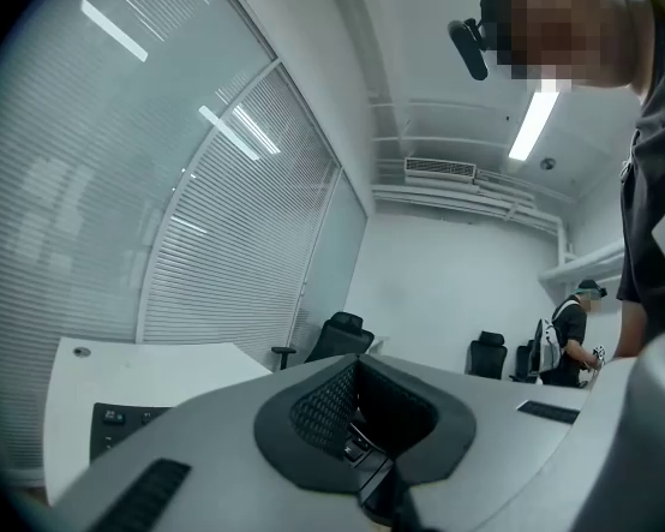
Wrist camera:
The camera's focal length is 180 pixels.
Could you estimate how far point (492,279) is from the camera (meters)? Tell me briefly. About 1.83 m.
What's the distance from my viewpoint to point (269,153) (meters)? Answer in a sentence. That's 0.92 m.
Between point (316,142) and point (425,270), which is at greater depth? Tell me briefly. Point (425,270), I'd say.
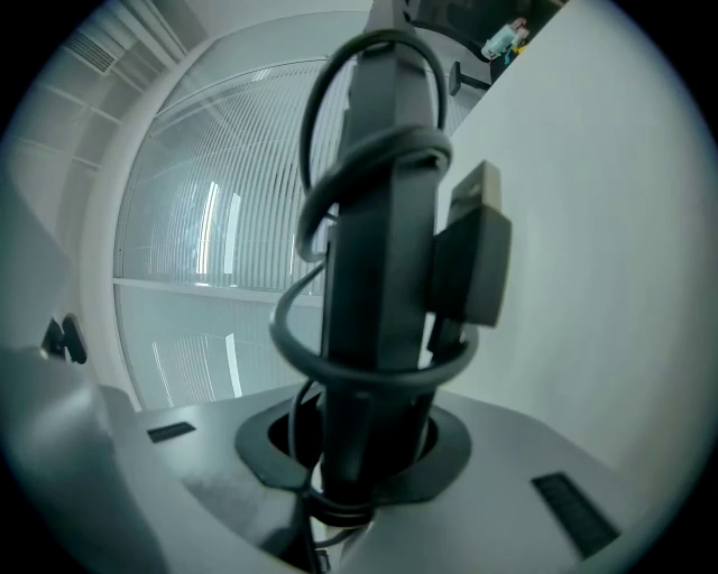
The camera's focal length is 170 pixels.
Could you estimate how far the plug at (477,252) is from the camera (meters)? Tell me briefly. About 0.06 m.
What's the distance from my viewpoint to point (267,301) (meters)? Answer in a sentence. That's 0.45 m.
